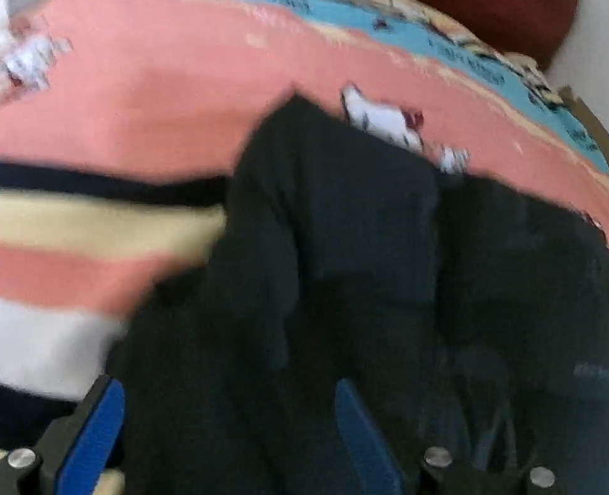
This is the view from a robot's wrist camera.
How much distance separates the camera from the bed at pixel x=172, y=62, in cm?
roughly 38.5 cm
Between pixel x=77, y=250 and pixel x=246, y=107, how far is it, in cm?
roughly 22.5 cm
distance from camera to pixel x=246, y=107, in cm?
roughly 36.5 cm
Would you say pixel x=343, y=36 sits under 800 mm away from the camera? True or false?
true
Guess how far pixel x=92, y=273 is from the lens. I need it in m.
roughly 0.208 m
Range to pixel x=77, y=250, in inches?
roughly 8.4 in
